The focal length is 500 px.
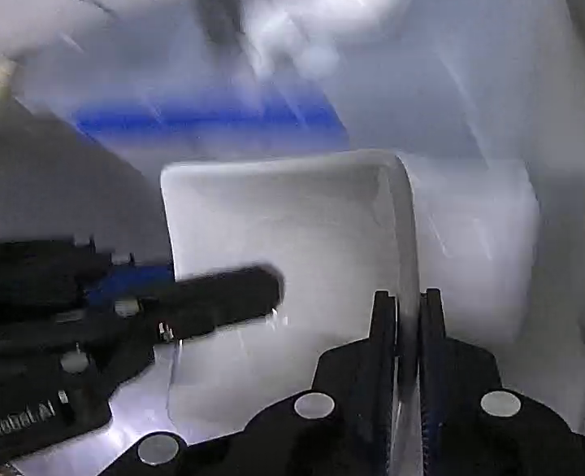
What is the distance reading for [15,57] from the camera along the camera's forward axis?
857 millimetres

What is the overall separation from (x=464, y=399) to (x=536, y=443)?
0.72 inches

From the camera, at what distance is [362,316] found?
0.162 m

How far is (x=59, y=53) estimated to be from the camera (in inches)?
28.82

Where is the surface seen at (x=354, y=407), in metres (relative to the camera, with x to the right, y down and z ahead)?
(0.010, 0.030, 0.086)

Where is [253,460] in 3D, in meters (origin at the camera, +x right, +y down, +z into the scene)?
(-0.007, 0.033, 0.070)

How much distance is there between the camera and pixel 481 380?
0.087 metres

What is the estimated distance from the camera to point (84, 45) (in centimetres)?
69.1

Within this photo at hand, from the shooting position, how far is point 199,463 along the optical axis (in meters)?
0.075

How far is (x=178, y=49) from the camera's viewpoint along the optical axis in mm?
542

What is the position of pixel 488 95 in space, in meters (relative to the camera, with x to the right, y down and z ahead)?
(0.138, -0.100, 0.326)

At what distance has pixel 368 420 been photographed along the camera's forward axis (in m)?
0.082

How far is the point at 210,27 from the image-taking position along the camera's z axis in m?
0.528
